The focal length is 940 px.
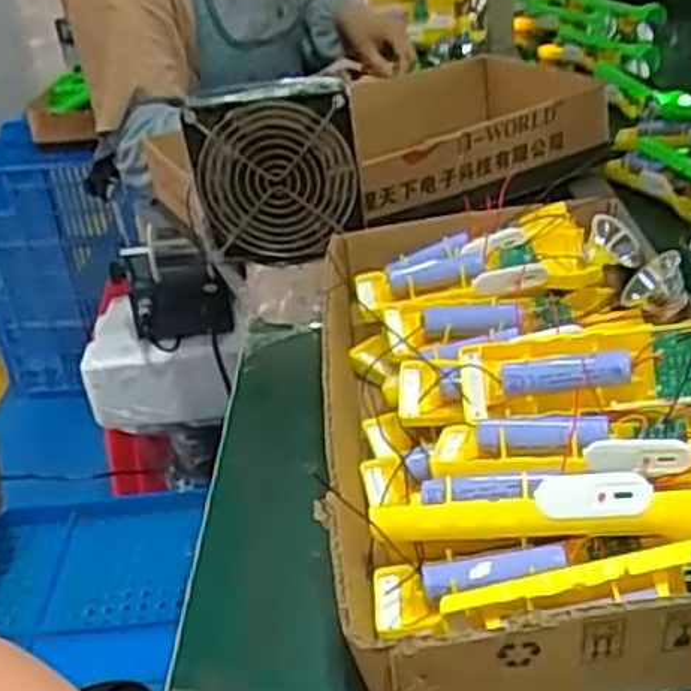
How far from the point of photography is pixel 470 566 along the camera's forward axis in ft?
1.379

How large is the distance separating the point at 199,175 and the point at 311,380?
0.171 meters

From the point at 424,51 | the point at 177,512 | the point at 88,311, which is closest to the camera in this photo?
the point at 177,512

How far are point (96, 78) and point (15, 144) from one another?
0.914 m

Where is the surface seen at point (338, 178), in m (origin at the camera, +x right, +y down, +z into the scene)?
(-0.004, -0.123, 0.708)

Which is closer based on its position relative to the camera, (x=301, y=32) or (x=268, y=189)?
(x=268, y=189)

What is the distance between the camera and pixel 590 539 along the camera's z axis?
0.422 meters

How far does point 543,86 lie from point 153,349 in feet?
1.752

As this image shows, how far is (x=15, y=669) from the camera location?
1.088ft

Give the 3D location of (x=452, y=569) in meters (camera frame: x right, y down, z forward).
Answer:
(0.048, 0.102, 0.419)

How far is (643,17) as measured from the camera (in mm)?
1510

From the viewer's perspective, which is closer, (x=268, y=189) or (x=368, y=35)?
(x=268, y=189)

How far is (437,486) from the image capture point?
43.7 centimetres

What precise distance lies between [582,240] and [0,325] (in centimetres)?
169.9

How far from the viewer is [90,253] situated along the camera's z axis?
1.925 metres

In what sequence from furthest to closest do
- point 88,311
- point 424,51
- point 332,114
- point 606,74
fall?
point 88,311 > point 424,51 > point 606,74 > point 332,114

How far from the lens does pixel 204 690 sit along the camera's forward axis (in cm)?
42.4

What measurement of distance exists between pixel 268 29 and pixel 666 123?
22.31 inches

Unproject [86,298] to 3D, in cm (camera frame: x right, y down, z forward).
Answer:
(-53.0, -9.5, 197.4)

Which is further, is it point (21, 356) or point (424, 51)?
point (21, 356)

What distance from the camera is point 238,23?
1.243m

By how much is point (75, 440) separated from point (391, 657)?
6.063 ft

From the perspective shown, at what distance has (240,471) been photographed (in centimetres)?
57.8
